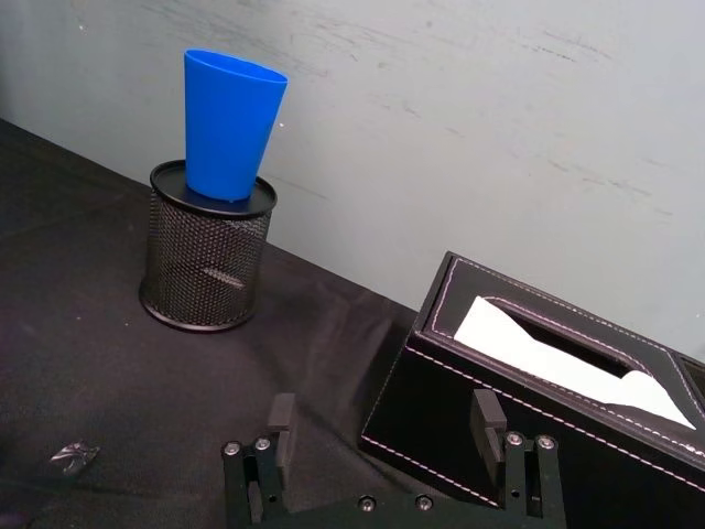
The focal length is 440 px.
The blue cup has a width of 5 cm.
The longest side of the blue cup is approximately 9 cm.
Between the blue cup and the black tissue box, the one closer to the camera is the black tissue box.
